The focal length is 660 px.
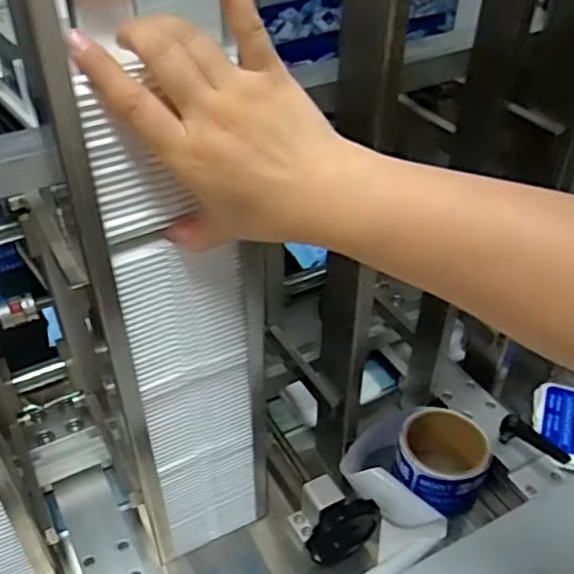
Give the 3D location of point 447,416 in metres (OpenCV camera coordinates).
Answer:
(0.164, 0.134, 0.677)

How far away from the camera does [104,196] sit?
0.370m

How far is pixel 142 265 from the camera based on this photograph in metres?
0.409

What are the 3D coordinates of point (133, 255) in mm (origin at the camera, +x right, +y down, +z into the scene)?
(-95, -19, 401)

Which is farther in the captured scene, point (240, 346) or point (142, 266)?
point (240, 346)

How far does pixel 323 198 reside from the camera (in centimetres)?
34.3

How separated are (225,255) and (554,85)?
1.076 ft

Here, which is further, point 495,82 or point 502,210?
point 495,82

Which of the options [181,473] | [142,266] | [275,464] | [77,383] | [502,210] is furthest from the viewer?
[275,464]

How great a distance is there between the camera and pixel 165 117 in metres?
0.338

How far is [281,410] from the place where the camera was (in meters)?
0.740

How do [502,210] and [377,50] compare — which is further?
[377,50]

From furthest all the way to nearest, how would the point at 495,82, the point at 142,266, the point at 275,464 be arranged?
the point at 275,464
the point at 495,82
the point at 142,266

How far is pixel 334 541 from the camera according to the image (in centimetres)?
58.0

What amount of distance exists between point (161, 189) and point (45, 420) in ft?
1.226

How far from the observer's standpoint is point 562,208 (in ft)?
1.050

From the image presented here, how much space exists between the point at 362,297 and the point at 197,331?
5.66 inches

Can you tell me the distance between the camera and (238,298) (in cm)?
46.2

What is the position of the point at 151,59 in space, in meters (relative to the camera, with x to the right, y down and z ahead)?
(-0.068, -0.112, 0.330)

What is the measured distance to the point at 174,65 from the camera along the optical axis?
331 millimetres

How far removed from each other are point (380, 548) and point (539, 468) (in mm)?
175

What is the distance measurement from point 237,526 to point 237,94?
43.2cm

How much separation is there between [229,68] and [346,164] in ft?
0.255
